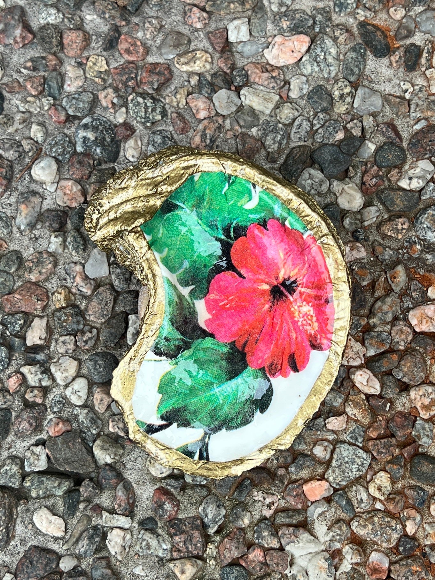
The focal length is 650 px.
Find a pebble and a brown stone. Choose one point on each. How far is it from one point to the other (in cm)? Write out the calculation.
Pebble: pixel (378, 528), depth ~ 15.1 cm
Brown stone: pixel (265, 75), depth ~ 15.3 cm
Gap across the image ~ 11.0 cm
Depth gap = 15.3 - 15.1 = 0.2 cm
Distance = sqrt(gap across the image**2 + depth gap**2) = sqrt(11.0**2 + 0.2**2) = 11.0 cm
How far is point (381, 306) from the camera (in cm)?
15.2
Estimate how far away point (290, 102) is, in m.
0.153
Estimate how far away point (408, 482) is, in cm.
15.2
